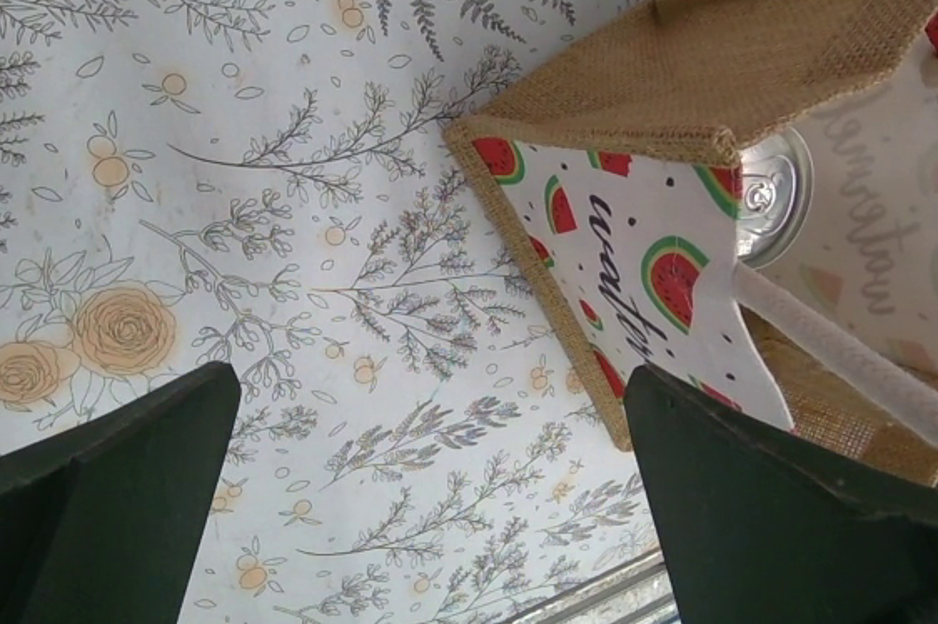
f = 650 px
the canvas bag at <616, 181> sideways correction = right by 6.1 cm
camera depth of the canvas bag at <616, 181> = 21.7 cm
